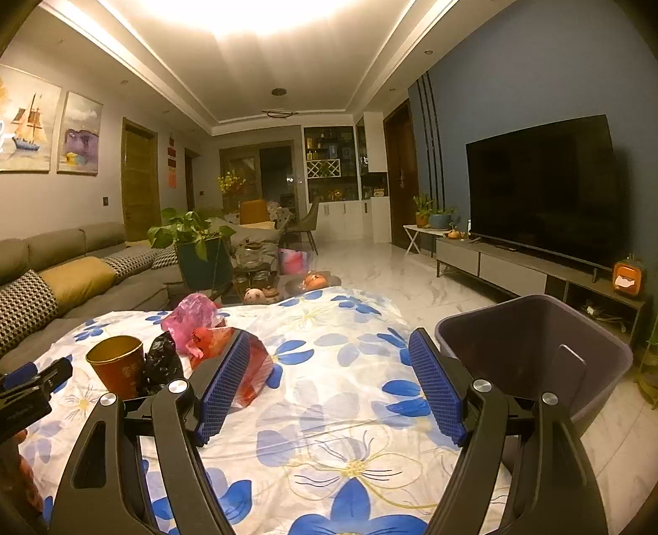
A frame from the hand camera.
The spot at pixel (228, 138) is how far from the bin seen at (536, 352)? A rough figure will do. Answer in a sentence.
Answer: The estimated distance from the spot at pixel (228, 138) to the bin seen at (536, 352) is 5.6 m.
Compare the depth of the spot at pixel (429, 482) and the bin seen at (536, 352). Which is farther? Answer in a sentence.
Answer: Comparing how far the spot at pixel (429, 482) and the bin seen at (536, 352) are from the camera, the farther is the bin seen at (536, 352).
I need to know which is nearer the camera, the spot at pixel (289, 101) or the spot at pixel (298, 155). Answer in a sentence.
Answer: In the depth comparison of the spot at pixel (289, 101) and the spot at pixel (298, 155), the closer one is the spot at pixel (289, 101).
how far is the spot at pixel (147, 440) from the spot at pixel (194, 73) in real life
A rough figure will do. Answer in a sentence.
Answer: Going straight from the spot at pixel (194, 73) to the spot at pixel (147, 440) covers 3.7 m.
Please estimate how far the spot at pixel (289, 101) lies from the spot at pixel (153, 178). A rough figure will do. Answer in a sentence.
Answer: The distance from the spot at pixel (289, 101) to the spot at pixel (153, 178) is 2.6 m.
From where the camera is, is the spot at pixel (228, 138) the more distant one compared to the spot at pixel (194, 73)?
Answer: yes
